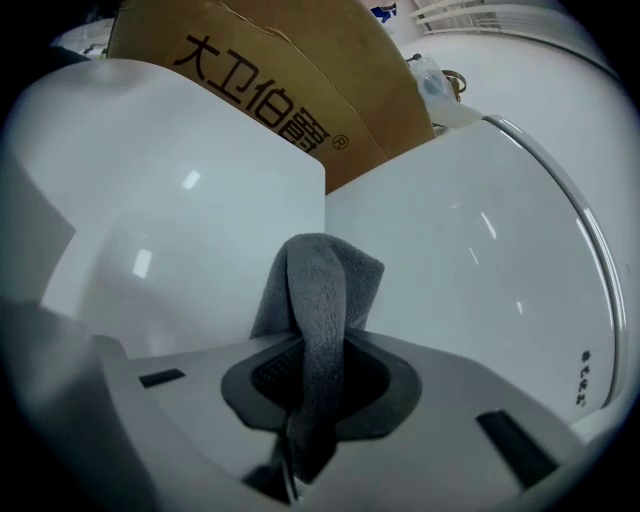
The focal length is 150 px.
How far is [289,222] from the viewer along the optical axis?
16.3cm

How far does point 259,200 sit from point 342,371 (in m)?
0.165

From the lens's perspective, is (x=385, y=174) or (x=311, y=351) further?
(x=385, y=174)

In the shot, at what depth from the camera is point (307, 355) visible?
0.081 meters

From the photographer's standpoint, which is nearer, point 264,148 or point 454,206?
point 454,206

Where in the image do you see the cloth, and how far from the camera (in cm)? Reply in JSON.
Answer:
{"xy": [318, 291], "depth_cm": 9.1}

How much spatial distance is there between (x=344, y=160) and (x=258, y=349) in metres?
0.367

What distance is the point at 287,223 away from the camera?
0.530ft

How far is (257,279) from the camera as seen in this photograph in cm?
13.0

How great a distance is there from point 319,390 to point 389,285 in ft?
0.422

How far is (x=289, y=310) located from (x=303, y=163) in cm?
19.5

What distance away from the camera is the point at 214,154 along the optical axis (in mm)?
118

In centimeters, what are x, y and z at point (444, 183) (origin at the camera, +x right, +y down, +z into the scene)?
(14.5, -8.6, 14.2)

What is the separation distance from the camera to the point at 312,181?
0.198 meters

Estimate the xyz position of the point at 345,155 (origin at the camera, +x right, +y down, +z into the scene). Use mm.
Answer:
(50, -221, 297)

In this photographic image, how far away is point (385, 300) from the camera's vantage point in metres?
0.163

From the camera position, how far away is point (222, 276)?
11.2 centimetres

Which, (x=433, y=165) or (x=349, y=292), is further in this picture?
(x=433, y=165)
